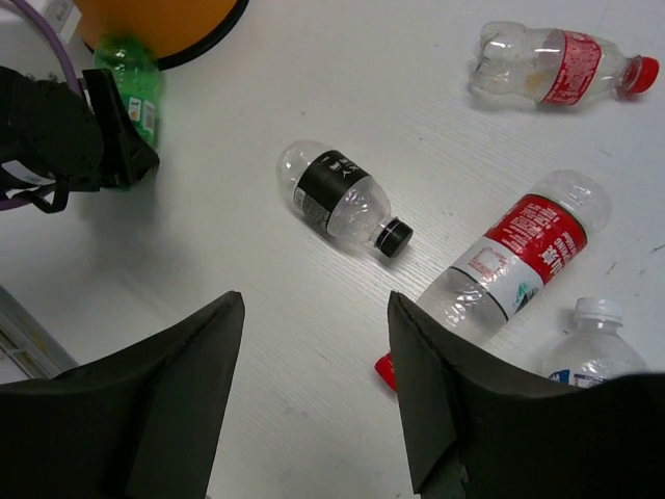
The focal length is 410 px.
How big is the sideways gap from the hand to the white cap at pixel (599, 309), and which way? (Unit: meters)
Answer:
Right by 0.206 meters
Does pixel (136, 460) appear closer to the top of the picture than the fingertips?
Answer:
No
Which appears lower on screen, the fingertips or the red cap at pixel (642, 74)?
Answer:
The fingertips
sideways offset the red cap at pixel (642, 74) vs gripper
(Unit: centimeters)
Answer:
Right by 27.8 centimeters
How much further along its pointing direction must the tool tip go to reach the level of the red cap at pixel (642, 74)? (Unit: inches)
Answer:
10.6 inches
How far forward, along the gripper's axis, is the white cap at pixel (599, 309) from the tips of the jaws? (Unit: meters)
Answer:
0.080 meters
